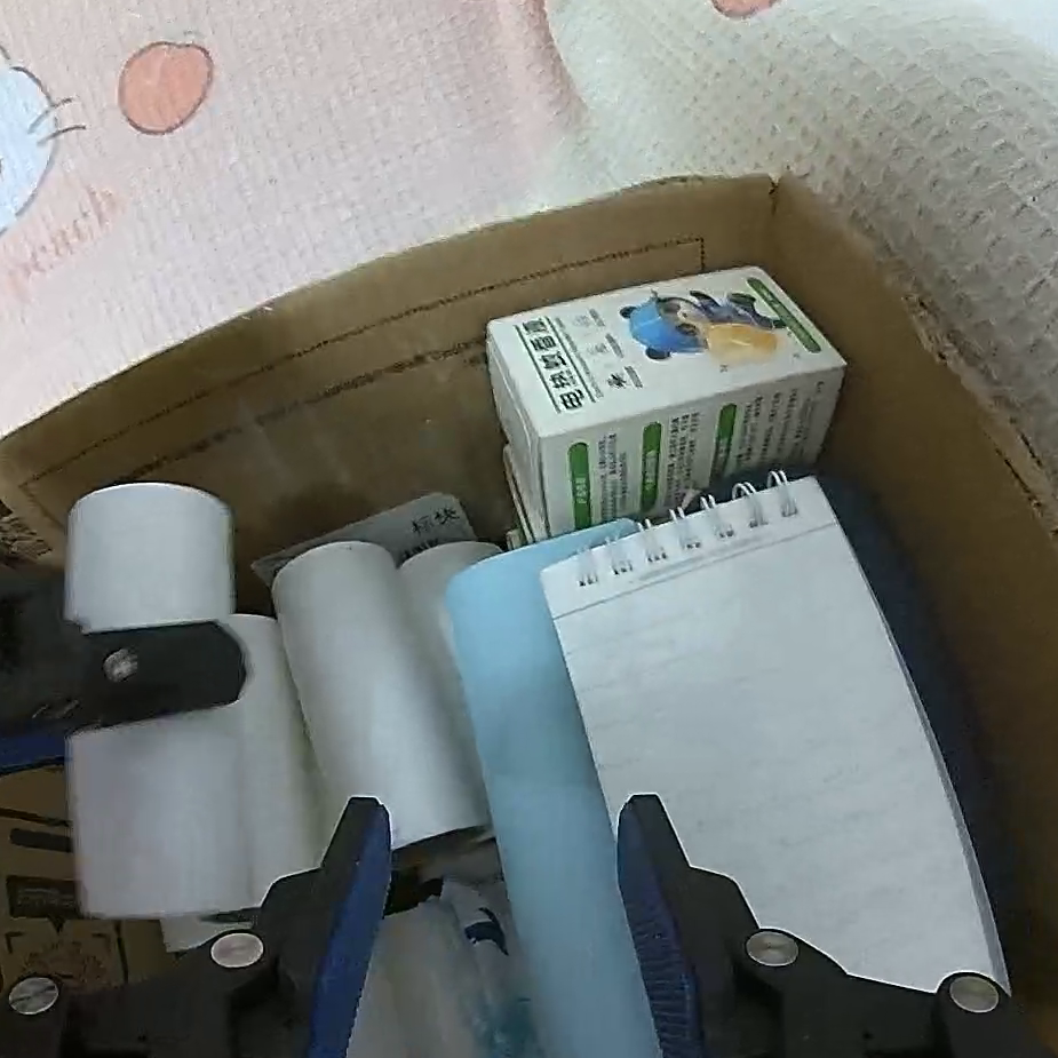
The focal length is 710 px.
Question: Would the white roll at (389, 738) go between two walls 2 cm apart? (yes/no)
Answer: No

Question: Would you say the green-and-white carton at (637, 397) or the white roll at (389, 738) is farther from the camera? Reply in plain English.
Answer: Out of the green-and-white carton at (637, 397) and the white roll at (389, 738), the one further from the camera is the white roll.

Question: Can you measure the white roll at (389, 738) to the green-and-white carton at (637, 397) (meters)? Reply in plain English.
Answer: The straight-line distance between the white roll at (389, 738) and the green-and-white carton at (637, 397) is 0.119 m.

